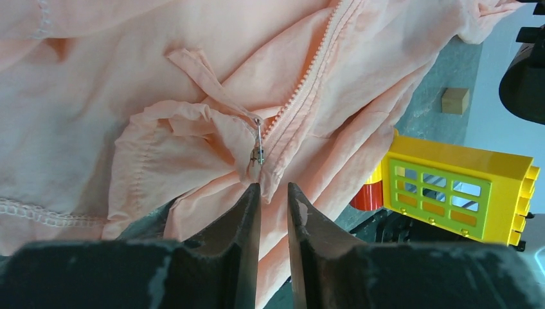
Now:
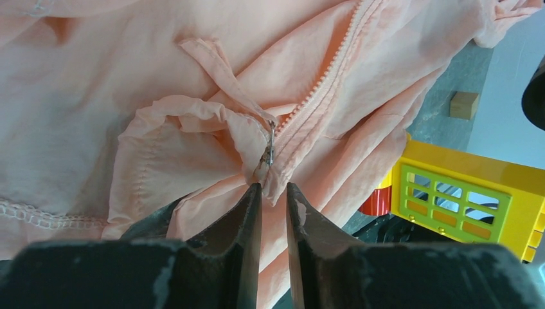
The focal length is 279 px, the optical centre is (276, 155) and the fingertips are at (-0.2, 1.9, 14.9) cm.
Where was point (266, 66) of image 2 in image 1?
[249, 73]
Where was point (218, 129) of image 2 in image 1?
[208, 132]
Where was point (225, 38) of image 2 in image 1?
[210, 49]
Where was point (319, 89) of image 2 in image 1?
[300, 91]
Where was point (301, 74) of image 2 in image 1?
[283, 79]
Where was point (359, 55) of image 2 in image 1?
[338, 58]
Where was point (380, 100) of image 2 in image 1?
[366, 99]
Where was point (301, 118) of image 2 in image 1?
[286, 120]
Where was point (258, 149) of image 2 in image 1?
[247, 144]
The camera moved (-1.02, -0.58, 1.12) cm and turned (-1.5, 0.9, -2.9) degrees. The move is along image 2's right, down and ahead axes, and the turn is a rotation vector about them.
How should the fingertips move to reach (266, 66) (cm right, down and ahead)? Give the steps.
Same point in image 1: (249, 73)
Lens distortion: small
Without the rotation = (249, 73) rotated by (1.5, -0.9, 2.9) degrees = (249, 63)
Disparity in x = 249 - 266 = -17 px
Pixels from centre = 249 - 276 = -27 px
Depth = (focal length * move right - pixels from centre * move ahead) / disparity = (279 * (-1.02) - (-27) * 1.12) / (-17) = (-284.58 - (-30.24)) / (-17) = -254.34 / (-17) = 15.0 cm
Right of the camera = (x - centre x) * depth / focal length = (266 - 276) * 15.0 / 279 = -0.5 cm
Down from the camera = (y - centre y) * depth / focal length = (66 - 155) * 15.0 / 279 = -4.8 cm
From the fingertips = (right, down, depth) - fingertips = (-0.5, -4.8, 15.0) - (-0.2, 1.9, 14.9) = (-0.3, -6.7, 0.1) cm
Would closing now pinch that exact spot? no
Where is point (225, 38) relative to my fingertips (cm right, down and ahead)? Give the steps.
Same point in image 1: (210, 49)
Lens distortion: small
Without the rotation = (210, 49) rotated by (1.5, -0.9, 2.9) degrees = (210, 37)
Disparity in x = 210 - 225 = -15 px
Pixels from centre = 210 - 276 = -66 px
Depth = (focal length * move right - pixels from centre * move ahead) / disparity = (279 * (-1.02) - (-66) * 1.12) / (-15) = (-284.58 - (-73.92)) / (-15) = -210.66 / (-15) = 14.0 cm
Right of the camera = (x - centre x) * depth / focal length = (225 - 276) * 14.0 / 279 = -2.6 cm
Down from the camera = (y - centre y) * depth / focal length = (38 - 155) * 14.0 / 279 = -5.9 cm
From the fingertips = (right, down, depth) - fingertips = (-2.6, -5.9, 14.0) - (-0.2, 1.9, 14.9) = (-2.4, -7.8, -0.9) cm
Would closing now pinch that exact spot? no
